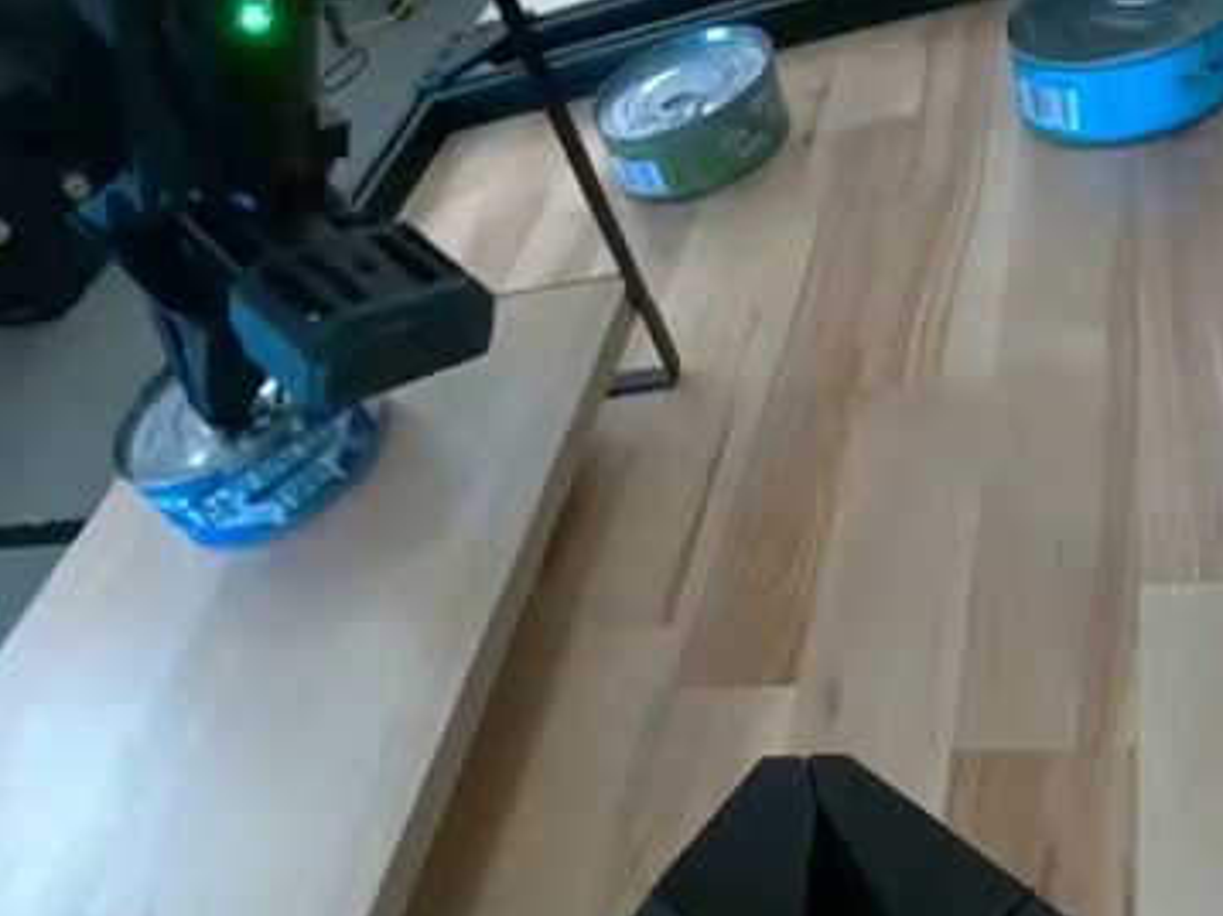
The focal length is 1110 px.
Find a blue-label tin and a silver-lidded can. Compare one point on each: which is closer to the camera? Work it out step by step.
Blue-label tin: at (240, 487), depth ≈ 34.0 cm
Silver-lidded can: at (688, 111), depth ≈ 46.8 cm
Comparison: 34.0 < 46.8
Answer: blue-label tin
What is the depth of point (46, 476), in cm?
241.9
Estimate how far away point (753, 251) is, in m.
0.443
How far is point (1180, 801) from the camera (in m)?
0.247
